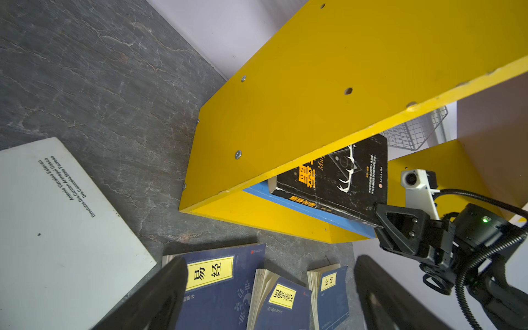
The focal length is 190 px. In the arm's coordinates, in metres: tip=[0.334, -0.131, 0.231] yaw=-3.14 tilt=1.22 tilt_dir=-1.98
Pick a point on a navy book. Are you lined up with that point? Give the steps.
Navy book: at (279, 310)
Going straight down, the gripper lands at: (125, 282)
Gap right in the picture ≈ 0.253 m
Gap up in the picture ≈ -0.036 m
Picture right, in the arm's axes = (cos(yaw), sin(yaw)) = (cos(-3.14), sin(-3.14)) = (-1.000, -0.002)
Picture up, in the arm's axes = (-sin(yaw), cos(yaw)) = (0.002, -1.000)
Move = gap right · picture right + gap up · picture up = 0.253 · (-1.000, -0.002) + (-0.036) · (0.002, -1.000) = (-0.253, 0.035) m
Target = tip + move = (0.334, -0.131) + (-0.253, 0.035) = (0.081, -0.096) m
Distance to move = √((-0.253)² + 0.035²) = 0.255 m
Lined up (within 0.02 m)? 0.255 ≥ 0.02, so no
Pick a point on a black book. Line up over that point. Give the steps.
Black book: at (340, 183)
Going straight down, the gripper lands at: (125, 282)
Gap right in the picture ≈ 0.168 m
Gap up in the picture ≈ 0.111 m
Picture right, in the arm's axes = (cos(yaw), sin(yaw)) = (cos(-3.14), sin(-3.14)) = (-1.000, -0.002)
Picture up, in the arm's axes = (-sin(yaw), cos(yaw)) = (0.002, -1.000)
Move = gap right · picture right + gap up · picture up = 0.168 · (-1.000, -0.002) + 0.111 · (0.002, -1.000) = (-0.168, -0.111) m
Target = tip + move = (0.334, -0.131) + (-0.168, -0.111) = (0.166, -0.242) m
Distance to move = √((-0.168)² + (-0.111)²) = 0.201 m
Lined up already (within 0.02 m)? 0.201 ≥ 0.02, so no
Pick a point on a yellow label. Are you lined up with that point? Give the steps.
Yellow label: at (208, 272)
Going straight down, the gripper lands at: (125, 282)
Gap right in the picture ≈ 0.099 m
Gap up in the picture ≈ 0.014 m
Picture right, in the arm's axes = (cos(yaw), sin(yaw)) = (cos(-3.14), sin(-3.14)) = (-1.000, -0.002)
Picture up, in the arm's axes = (-sin(yaw), cos(yaw)) = (0.002, -1.000)
Move = gap right · picture right + gap up · picture up = 0.099 · (-1.000, -0.002) + 0.014 · (0.002, -1.000) = (-0.099, -0.014) m
Target = tip + move = (0.334, -0.131) + (-0.099, -0.014) = (0.235, -0.145) m
Distance to move = √((-0.099)² + (-0.014)²) = 0.100 m
Lined up (within 0.02 m)? 0.100 ≥ 0.02, so no
